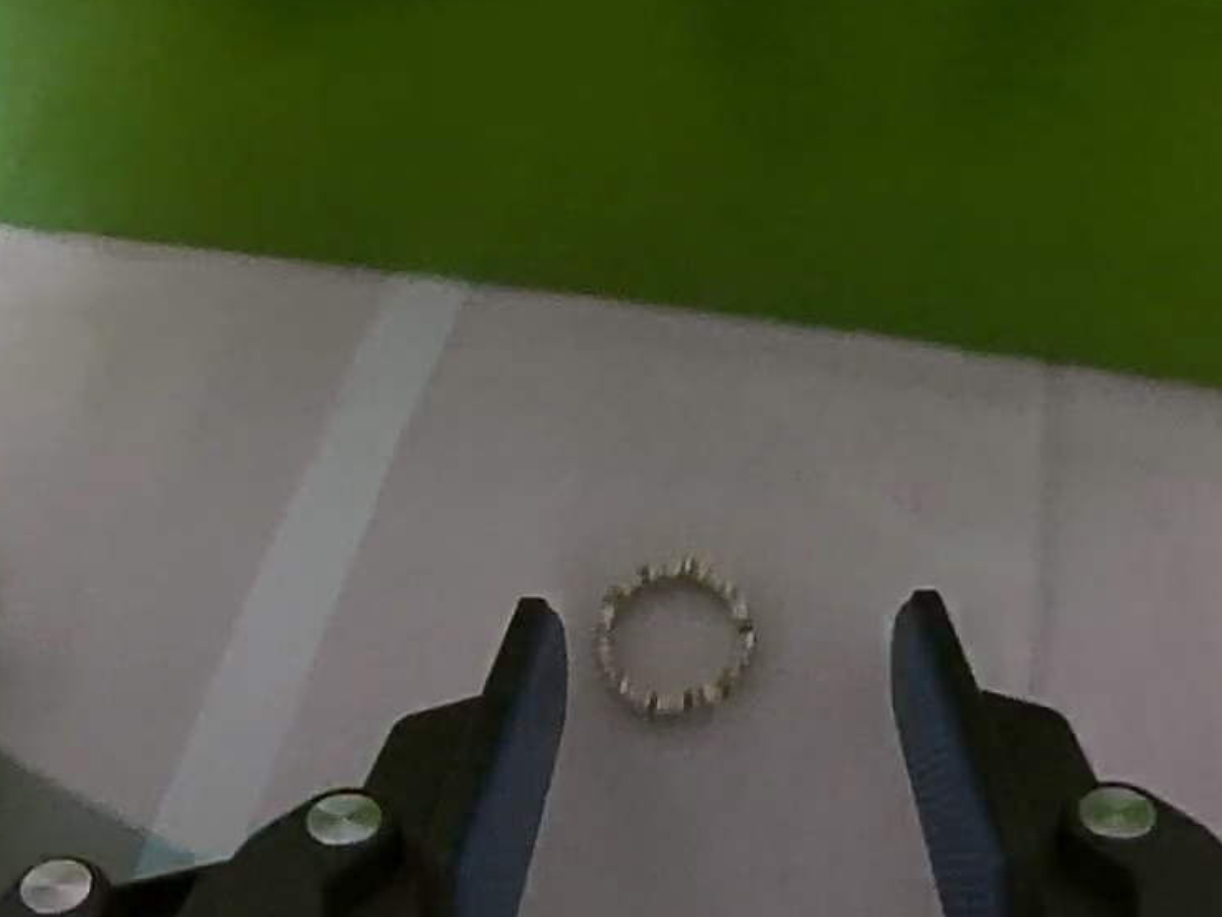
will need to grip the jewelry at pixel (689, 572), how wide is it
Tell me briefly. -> The physical width of the jewelry at pixel (689, 572) comes out to 2.2 cm.
